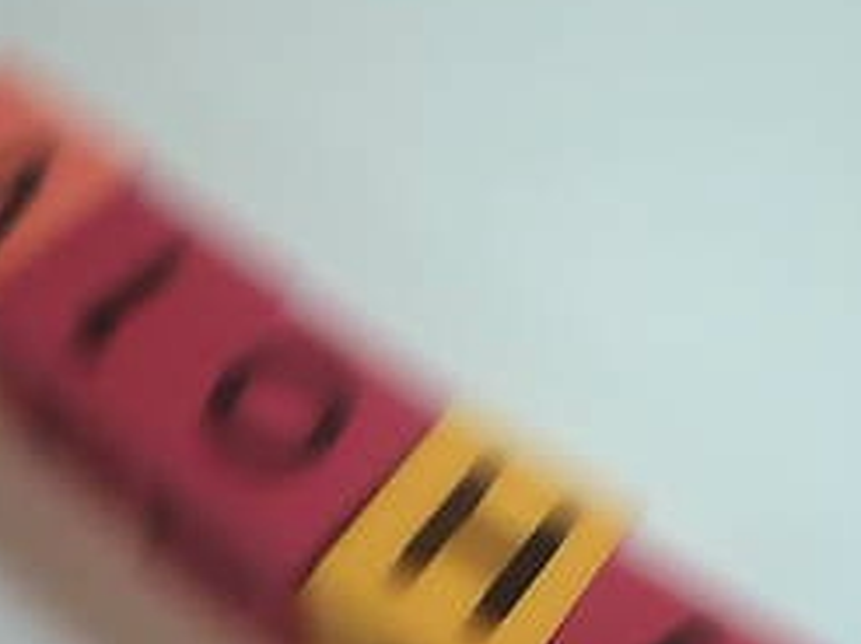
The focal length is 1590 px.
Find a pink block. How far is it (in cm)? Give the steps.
Position in the image: (145, 344)
Edges: (130, 499), (288, 298)
Span in the image = √((288 − 130)² + (499 − 298)²) = 256 px
True span ≈ 5.5 cm
Depth = focal length × true span ÷ span in the image = 1590 × 5.5 ÷ 256 = 34.2 cm
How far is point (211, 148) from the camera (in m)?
0.46
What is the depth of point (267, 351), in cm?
35.5
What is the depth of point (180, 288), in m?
0.36
